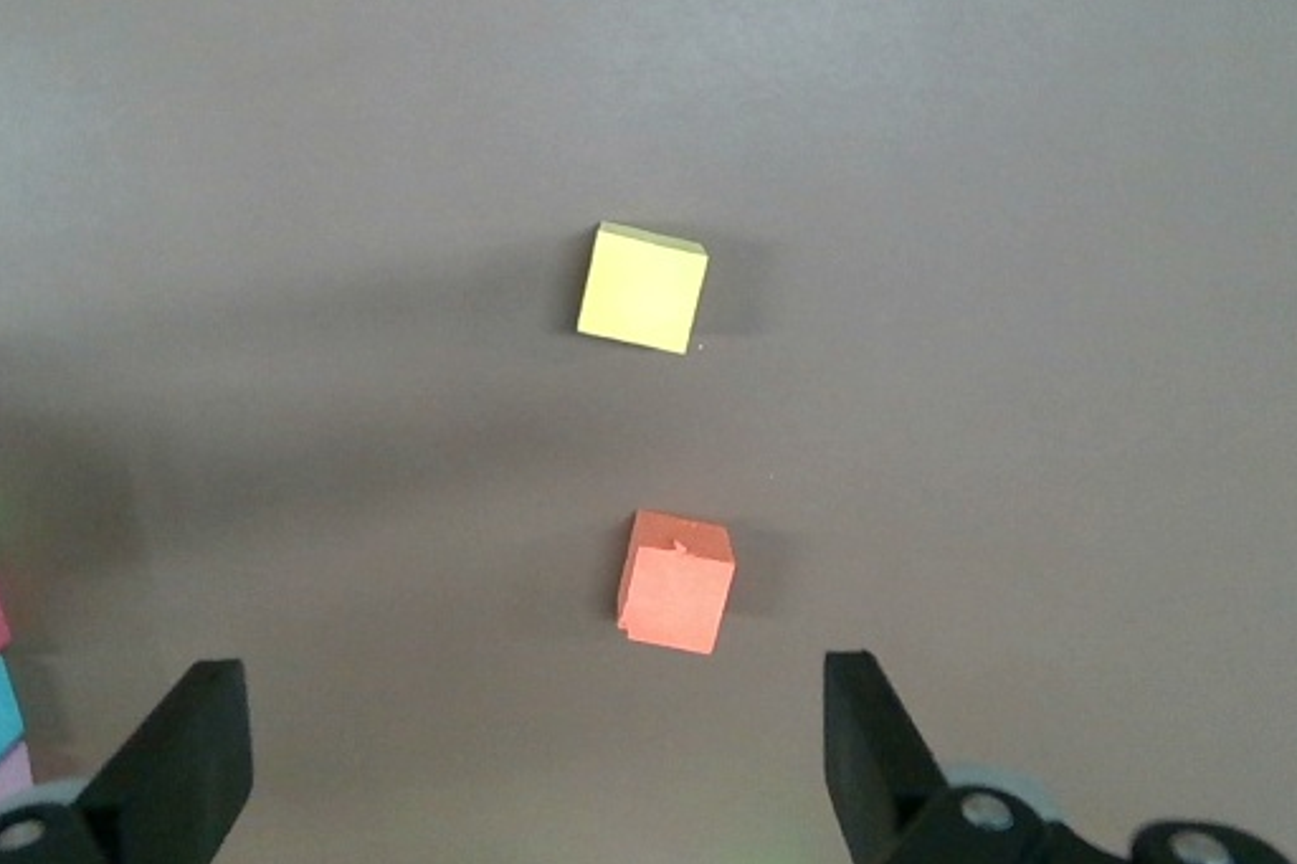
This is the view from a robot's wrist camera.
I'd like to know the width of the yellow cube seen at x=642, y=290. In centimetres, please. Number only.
6.2
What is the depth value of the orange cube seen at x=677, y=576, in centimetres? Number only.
58.4
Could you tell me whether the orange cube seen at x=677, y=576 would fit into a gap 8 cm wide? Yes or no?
Yes.
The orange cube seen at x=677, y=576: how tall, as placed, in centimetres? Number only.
5.9
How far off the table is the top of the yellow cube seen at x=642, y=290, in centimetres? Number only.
6.0
